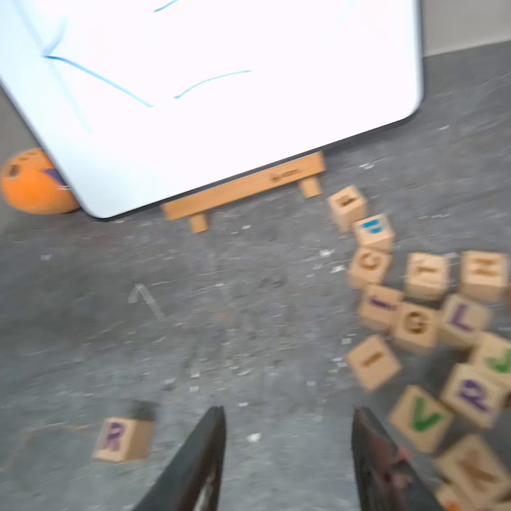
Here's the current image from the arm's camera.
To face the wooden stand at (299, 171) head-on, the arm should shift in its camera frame up.
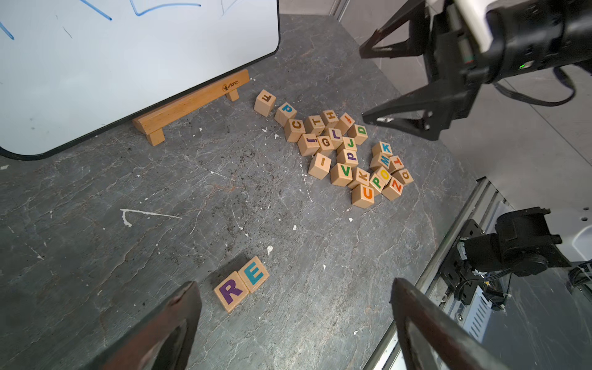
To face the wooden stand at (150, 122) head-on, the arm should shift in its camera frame up.
